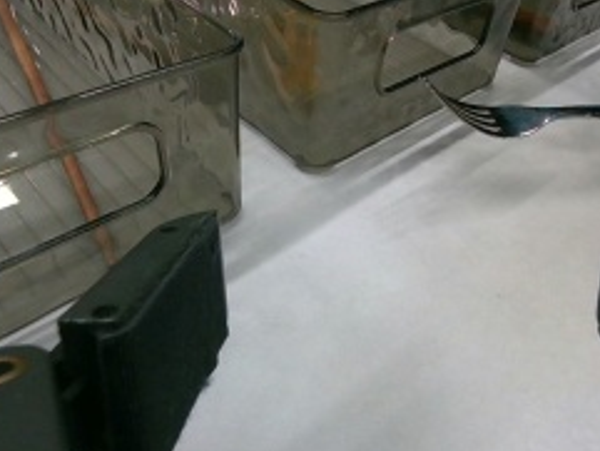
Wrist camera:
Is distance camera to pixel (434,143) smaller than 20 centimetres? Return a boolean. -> False
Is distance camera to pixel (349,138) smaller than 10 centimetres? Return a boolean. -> False
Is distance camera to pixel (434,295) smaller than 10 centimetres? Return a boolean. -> False
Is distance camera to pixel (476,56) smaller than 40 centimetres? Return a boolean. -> True
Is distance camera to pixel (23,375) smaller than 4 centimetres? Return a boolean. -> False
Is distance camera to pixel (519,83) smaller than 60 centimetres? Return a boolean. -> True
